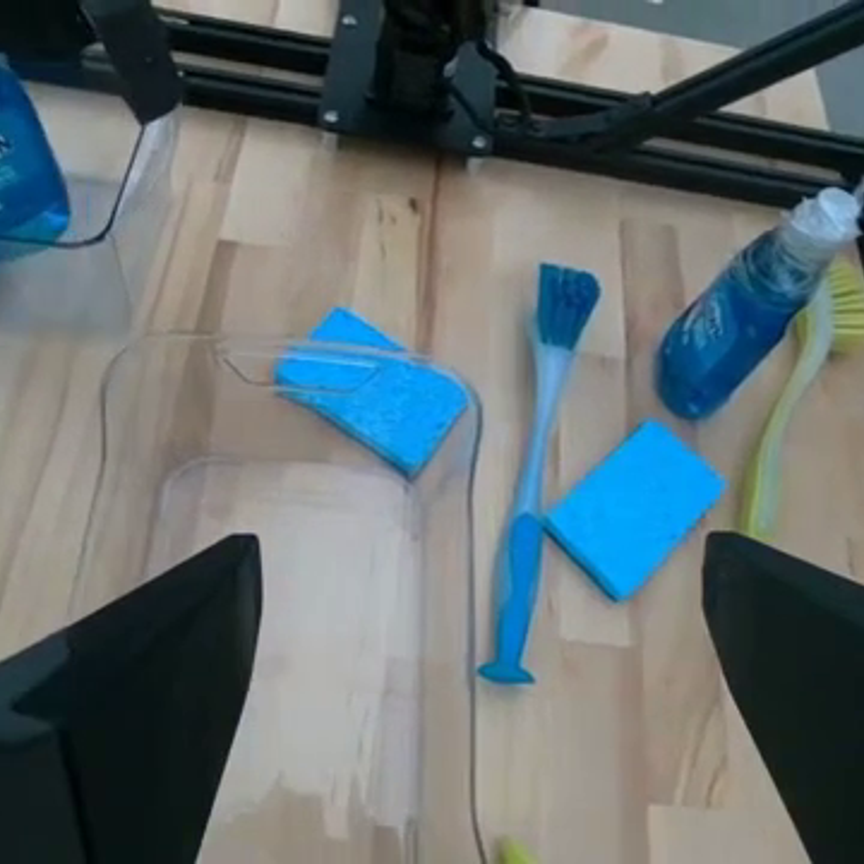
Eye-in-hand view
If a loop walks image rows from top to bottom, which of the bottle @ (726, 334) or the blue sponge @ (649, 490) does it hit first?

the bottle

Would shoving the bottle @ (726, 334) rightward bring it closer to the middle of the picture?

no

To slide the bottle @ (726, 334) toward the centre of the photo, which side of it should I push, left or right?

right

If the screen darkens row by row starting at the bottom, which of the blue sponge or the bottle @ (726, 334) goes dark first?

the blue sponge

